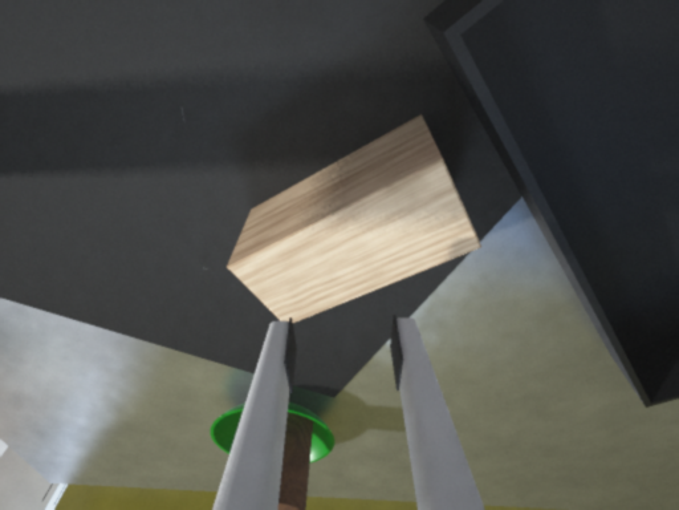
Question: How far away does the cylinder located at [296, 462] sit from the point where this was shot, in centimeters?
Answer: 29.7 cm

Question: depth of the block located at [354, 226]
I need it in centimeters.
Answer: 15.0 cm

Question: Is the distance from the camera to point [158, 335] greater than the distance to point [431, 4]?
Answer: yes

Question: Say the depth of point [40, 114]. I need it in centimeters.
Answer: 17.8 cm

Question: Give me the depth of point [671, 194]. I need it in centimeters.
Answer: 19.2 cm

Question: depth of point [539, 469]
I need it in centimeters.
Answer: 41.1 cm

Question: distance camera point [580, 85]
I need it in centimeters.
Answer: 16.0 cm

Question: Find the distance between point [665, 314] and the camera. I need it in centimeters.
Answer: 24.6 cm

